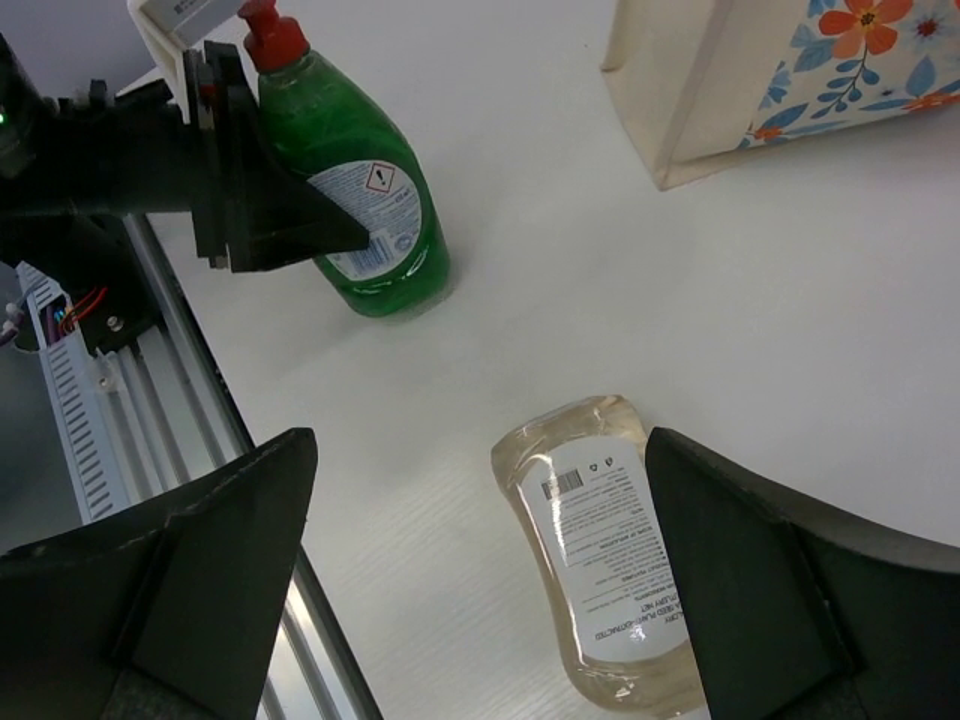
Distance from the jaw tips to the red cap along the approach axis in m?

~0.227 m

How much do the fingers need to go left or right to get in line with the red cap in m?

0.102 m left

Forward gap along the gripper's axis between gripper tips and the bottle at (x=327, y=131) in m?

~0.216 m

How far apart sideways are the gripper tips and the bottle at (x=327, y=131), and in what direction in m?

0.082 m left

